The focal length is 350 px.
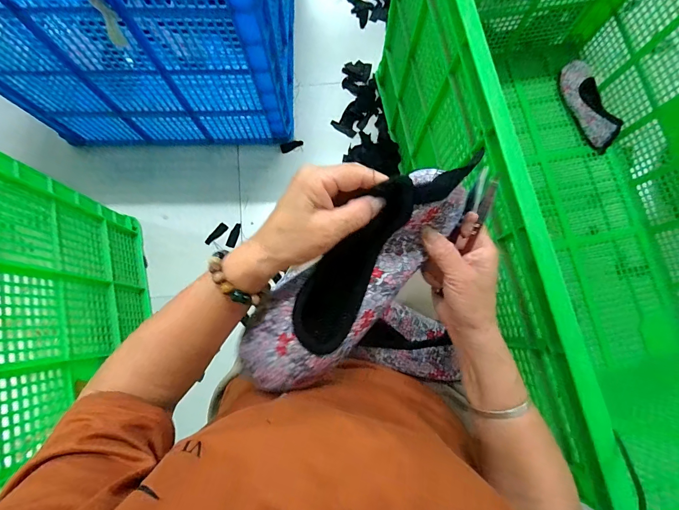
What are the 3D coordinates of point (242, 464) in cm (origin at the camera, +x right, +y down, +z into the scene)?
(-6.2, 13.4, 22.2)

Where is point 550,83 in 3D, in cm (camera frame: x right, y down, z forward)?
(66.6, -54.3, 109.5)

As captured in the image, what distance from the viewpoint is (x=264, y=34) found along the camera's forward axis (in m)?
0.646

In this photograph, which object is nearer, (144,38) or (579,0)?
(144,38)

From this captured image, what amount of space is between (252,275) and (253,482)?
13.8 centimetres

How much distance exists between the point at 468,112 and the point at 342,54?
0.717 metres

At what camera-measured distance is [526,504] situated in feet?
1.011

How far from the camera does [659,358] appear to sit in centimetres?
95.3

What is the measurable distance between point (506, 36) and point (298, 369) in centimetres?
121.3

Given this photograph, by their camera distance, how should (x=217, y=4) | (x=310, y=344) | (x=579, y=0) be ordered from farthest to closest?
(x=579, y=0) > (x=217, y=4) > (x=310, y=344)

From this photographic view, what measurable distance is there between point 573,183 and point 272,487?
1.131m

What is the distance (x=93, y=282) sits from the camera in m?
0.727

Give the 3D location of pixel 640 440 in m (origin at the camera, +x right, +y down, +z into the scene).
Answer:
(0.492, 0.304, 0.567)

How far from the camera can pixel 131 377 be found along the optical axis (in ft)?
0.941

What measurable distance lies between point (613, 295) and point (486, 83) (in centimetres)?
81.4

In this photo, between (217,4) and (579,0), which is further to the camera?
(579,0)

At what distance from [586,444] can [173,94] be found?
96.3cm

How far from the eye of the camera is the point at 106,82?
0.754m

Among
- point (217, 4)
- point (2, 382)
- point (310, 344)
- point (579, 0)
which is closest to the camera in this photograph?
point (310, 344)

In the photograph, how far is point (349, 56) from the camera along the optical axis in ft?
3.568

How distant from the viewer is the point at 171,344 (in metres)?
0.282

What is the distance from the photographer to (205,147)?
1.006 m

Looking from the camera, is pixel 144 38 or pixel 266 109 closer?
pixel 144 38
